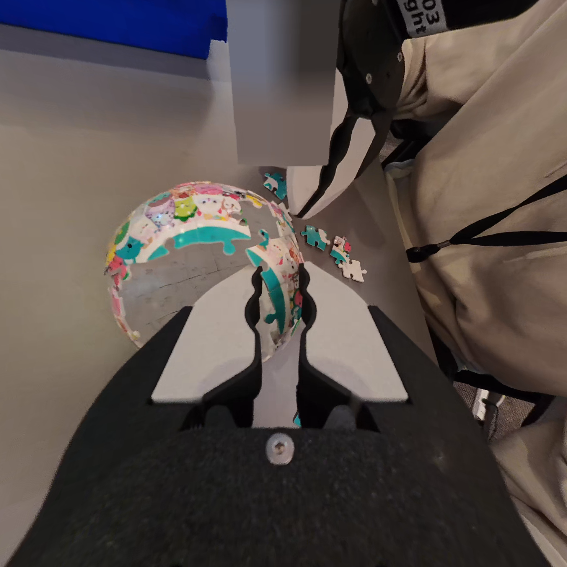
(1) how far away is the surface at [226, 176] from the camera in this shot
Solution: 27.3 cm
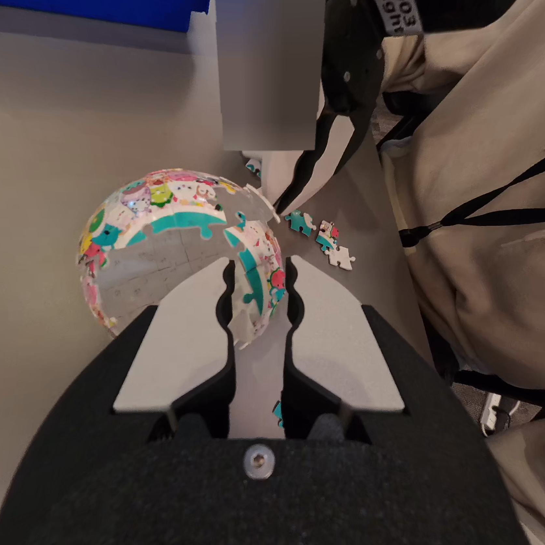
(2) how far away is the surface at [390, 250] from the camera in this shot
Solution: 35.2 cm
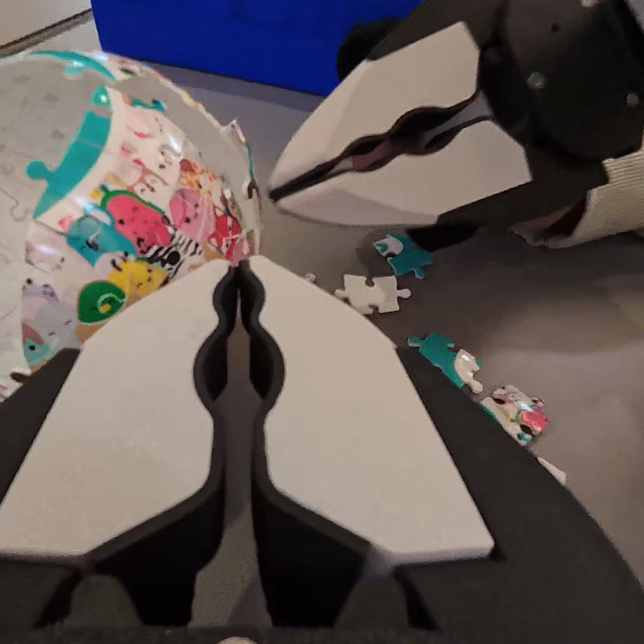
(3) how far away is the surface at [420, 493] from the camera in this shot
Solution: 7.3 cm
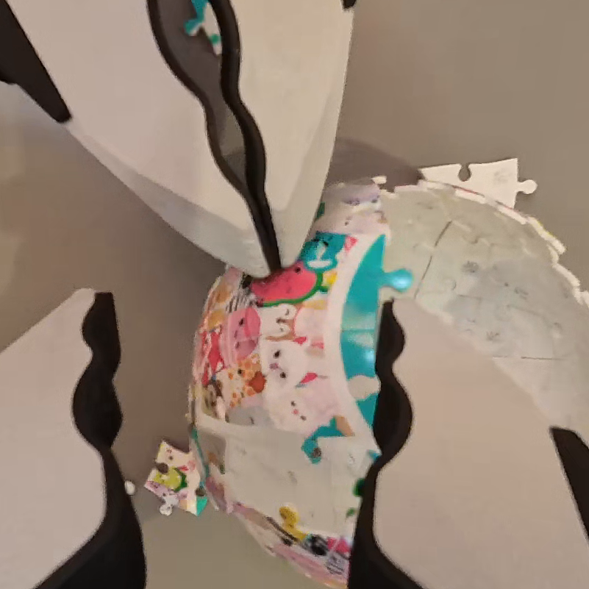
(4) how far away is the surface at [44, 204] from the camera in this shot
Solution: 25.3 cm
